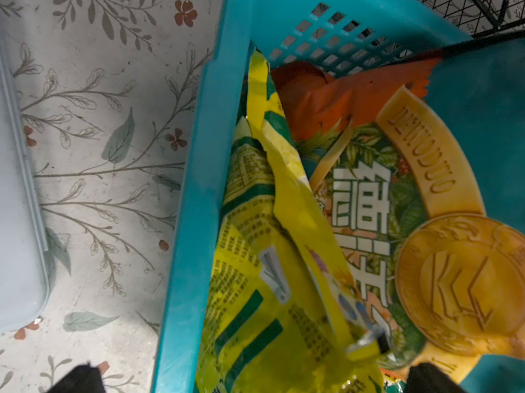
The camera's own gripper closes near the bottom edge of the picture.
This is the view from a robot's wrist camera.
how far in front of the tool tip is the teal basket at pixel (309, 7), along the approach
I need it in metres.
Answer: 0.120
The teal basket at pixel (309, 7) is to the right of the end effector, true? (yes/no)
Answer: yes
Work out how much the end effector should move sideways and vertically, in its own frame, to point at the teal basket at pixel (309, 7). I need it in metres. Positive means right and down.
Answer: (0.030, -0.094)
